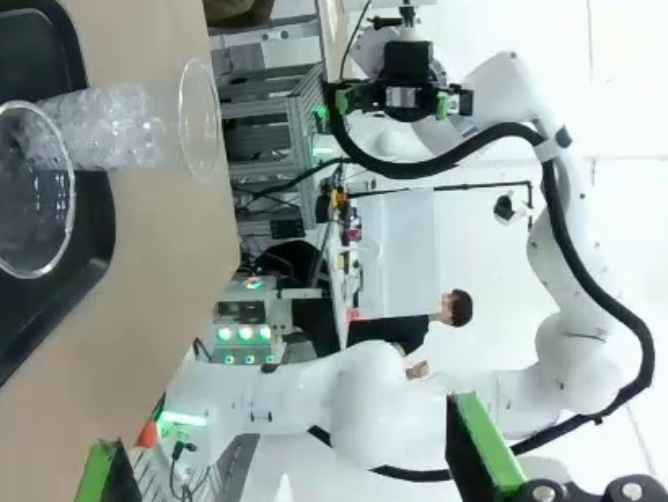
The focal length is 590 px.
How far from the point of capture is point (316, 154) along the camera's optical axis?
8.516 feet

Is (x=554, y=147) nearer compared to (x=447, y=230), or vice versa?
(x=554, y=147)

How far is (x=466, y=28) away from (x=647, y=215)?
68.24 inches

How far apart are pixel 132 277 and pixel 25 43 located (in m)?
0.287

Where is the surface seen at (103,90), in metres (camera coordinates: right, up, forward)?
(-0.169, 0.121, 0.403)

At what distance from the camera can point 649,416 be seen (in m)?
2.906

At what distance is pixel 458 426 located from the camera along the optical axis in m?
0.133

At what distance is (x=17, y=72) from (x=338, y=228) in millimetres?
2490

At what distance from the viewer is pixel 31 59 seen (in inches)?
16.63

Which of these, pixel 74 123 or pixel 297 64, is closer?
pixel 74 123

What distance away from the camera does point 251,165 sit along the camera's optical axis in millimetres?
2572

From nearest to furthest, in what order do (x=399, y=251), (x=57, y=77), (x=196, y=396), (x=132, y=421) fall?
(x=57, y=77) < (x=132, y=421) < (x=196, y=396) < (x=399, y=251)

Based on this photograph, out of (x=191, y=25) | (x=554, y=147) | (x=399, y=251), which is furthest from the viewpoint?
(x=399, y=251)

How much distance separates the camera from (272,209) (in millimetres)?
2782

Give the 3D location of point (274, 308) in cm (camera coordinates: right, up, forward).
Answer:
(-30.8, -30.1, 303.9)

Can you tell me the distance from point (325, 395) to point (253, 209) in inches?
78.60

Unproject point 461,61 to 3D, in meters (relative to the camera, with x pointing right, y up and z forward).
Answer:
(0.825, 1.202, 3.553)

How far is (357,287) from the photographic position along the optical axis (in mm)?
2924

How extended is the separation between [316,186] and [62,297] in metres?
2.211

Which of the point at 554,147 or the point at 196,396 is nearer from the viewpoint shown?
the point at 554,147

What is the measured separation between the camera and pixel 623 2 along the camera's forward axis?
10.343 feet

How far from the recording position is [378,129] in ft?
8.562

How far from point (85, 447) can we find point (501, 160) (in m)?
3.373
